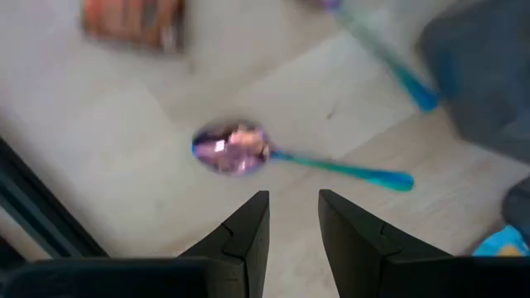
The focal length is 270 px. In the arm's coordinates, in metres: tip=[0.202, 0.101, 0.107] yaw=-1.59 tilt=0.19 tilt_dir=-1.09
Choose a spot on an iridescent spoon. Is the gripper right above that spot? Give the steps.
Iridescent spoon: pixel (233, 148)
Spot straight below the gripper: (256, 139)
Error right in the picture ≈ -0.020 m
Error up in the picture ≈ -0.006 m
Picture right, in the arm's axes = (cos(yaw), sin(yaw)) = (cos(-1.59), sin(-1.59)) = (-0.019, -1.000)
Picture up, in the arm's axes = (-sin(yaw), cos(yaw)) = (1.000, -0.019)
Move = error right × picture right + error up × picture up = -0.020 × (-0.019, -1.000) + (-0.006) × (1.000, -0.019) = (-0.006, 0.020) m
Target = tip + move = (0.202, 0.101) + (-0.006, 0.020) = (0.196, 0.121) m
Length of the move = √((-0.006)² + 0.020²) = 0.021 m
Lined up (within 0.02 m)? 0.021 ≥ 0.02, so no
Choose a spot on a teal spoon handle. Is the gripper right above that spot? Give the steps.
Teal spoon handle: pixel (394, 180)
Spot straight below the gripper: (256, 139)
Error right in the picture ≈ 0.128 m
Error up in the picture ≈ -0.044 m
Picture right, in the arm's axes = (cos(yaw), sin(yaw)) = (cos(-1.59), sin(-1.59)) = (-0.019, -1.000)
Picture up, in the arm's axes = (-sin(yaw), cos(yaw)) = (1.000, -0.019)
Move = error right × picture right + error up × picture up = 0.128 × (-0.019, -1.000) + (-0.044) × (1.000, -0.019) = (-0.046, -0.127) m
Target = tip + move = (0.202, 0.101) + (-0.046, -0.127) = (0.156, -0.026) m
Length of the move = √((-0.046)² + (-0.127)²) = 0.135 m
Lined up (within 0.02 m)? 0.135 ≥ 0.02, so no
